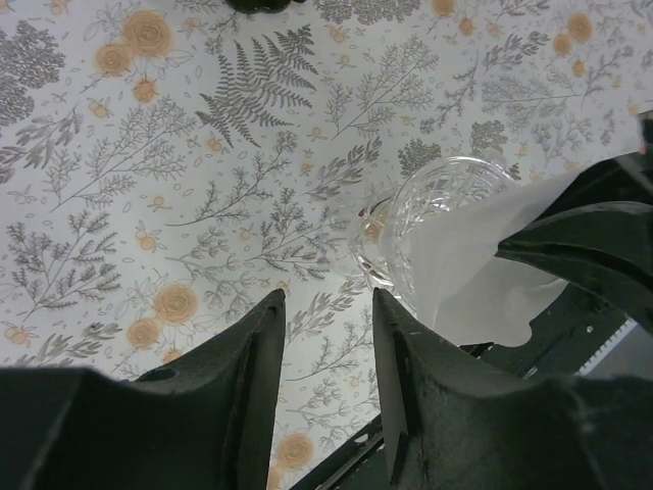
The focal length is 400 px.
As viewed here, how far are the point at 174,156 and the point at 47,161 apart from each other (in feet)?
0.364

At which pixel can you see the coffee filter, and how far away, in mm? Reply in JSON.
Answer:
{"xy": [474, 271], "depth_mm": 212}

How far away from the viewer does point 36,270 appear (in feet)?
1.187

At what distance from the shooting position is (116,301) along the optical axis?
380 mm

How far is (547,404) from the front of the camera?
1.38 inches

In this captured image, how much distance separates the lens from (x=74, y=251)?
14.57 inches

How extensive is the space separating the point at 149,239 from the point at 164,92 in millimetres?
145

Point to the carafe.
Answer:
(434,194)

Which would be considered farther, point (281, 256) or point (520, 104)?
point (520, 104)

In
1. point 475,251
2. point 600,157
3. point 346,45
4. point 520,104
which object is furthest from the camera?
point 600,157

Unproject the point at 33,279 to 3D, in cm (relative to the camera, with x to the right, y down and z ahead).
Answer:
(-27.4, 3.0, 36.1)

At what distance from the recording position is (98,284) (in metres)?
0.376

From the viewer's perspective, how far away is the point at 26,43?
0.359 m

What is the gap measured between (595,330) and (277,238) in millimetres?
441

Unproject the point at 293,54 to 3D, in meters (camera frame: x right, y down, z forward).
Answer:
(-0.042, -0.204, 0.424)

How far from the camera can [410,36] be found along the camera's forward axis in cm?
46.0

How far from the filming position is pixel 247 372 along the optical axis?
0.081 metres

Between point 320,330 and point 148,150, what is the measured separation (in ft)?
0.828

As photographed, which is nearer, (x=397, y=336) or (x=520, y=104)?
(x=397, y=336)
